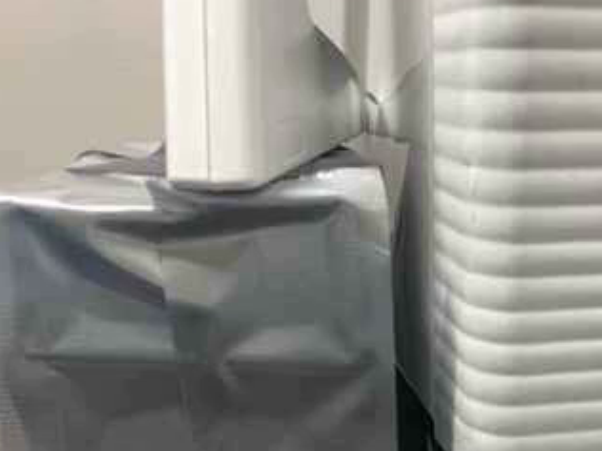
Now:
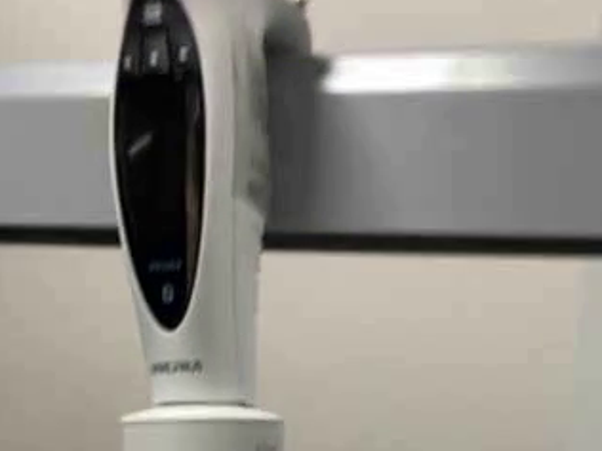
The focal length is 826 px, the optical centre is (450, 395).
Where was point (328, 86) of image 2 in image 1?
out of view
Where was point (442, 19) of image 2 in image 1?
out of view
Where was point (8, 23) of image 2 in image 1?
out of view
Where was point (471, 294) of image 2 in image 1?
out of view
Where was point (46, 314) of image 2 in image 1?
out of view
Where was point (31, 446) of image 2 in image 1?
out of view
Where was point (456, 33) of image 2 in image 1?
out of view
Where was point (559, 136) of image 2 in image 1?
out of view
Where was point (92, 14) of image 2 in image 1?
out of view
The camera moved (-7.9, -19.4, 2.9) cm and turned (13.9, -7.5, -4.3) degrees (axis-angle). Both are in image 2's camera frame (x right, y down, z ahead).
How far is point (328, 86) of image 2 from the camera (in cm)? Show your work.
Match in image 1: out of view, so can't triangulate
Depth by eye: about 21.7 cm
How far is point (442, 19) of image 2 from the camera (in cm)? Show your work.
Match in image 1: out of view, so can't triangulate
Depth by eye: about 84.9 cm
